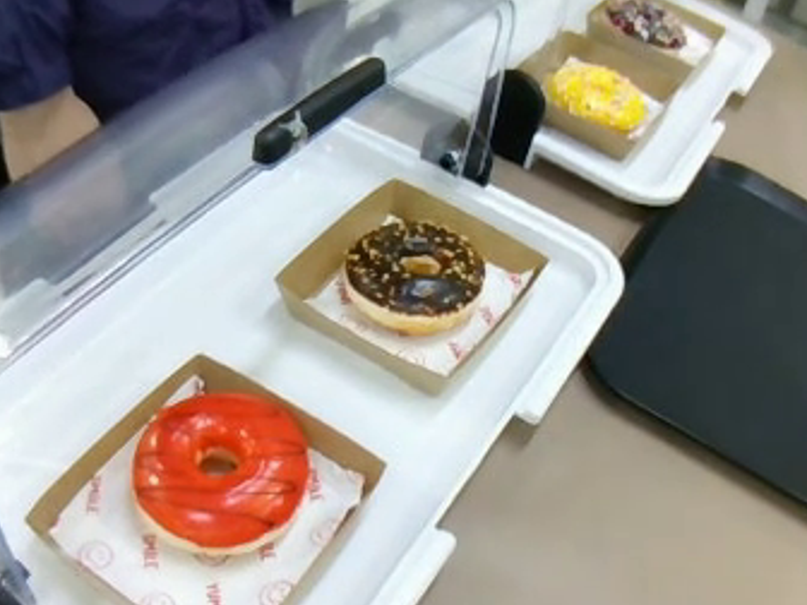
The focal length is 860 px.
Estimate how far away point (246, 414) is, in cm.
46.2
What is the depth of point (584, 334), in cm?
56.5
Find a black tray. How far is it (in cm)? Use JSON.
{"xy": [767, 330], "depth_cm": 62.8}
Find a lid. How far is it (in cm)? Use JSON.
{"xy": [8, 274], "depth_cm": 33.1}
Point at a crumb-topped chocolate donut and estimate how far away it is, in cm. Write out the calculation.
Location: (414, 274)
Endpoints: (344, 277), (483, 277)
Span in pixels = 483 - 344 = 139 px
Physical span ≈ 9.2 cm
Distance from the camera = focal length * physical span / span in pixels = 860 * 9.2 / 139 = 56.9 cm
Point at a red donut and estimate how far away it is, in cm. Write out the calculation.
Location: (222, 457)
Endpoints: (133, 475), (308, 475)
Span in pixels = 308 - 133 = 175 px
Physical span ≈ 9.3 cm
Distance from the camera = focal length * physical span / span in pixels = 860 * 9.3 / 175 = 45.7 cm
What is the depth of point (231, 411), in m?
0.46
